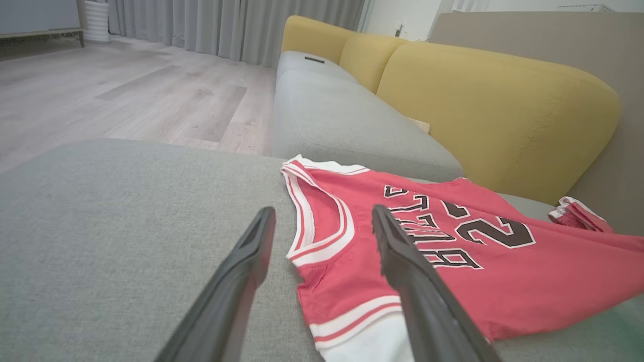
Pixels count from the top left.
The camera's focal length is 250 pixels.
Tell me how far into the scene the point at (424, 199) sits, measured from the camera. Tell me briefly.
The point at (424, 199) sits 342 millimeters from the camera.

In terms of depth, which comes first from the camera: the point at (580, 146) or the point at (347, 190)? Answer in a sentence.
For the point at (580, 146) versus the point at (347, 190), closer to the camera is the point at (347, 190).

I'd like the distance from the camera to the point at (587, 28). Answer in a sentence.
Measured from the camera, the point at (587, 28) is 761 millimeters away.

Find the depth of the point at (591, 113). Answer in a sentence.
The camera sees the point at (591, 113) at a depth of 606 millimeters.

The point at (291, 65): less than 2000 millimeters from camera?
yep

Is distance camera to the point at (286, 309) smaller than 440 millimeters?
yep

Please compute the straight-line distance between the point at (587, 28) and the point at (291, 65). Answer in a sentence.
Measured point to point, the point at (587, 28) and the point at (291, 65) are 1401 millimeters apart.

